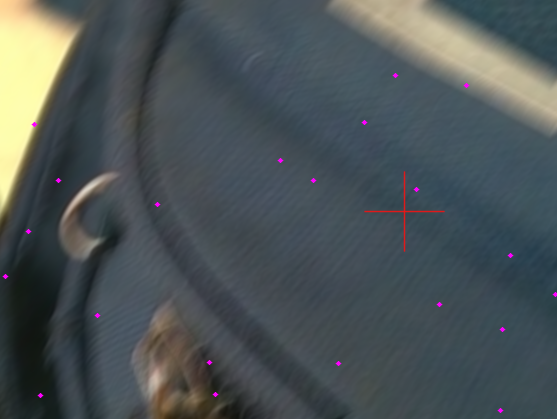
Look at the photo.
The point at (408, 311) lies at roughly three inches from the camera.
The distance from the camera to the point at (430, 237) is three inches.
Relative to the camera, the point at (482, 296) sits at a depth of three inches.
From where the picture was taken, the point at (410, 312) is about three inches away.
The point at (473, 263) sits three inches from the camera.
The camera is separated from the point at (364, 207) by four inches.
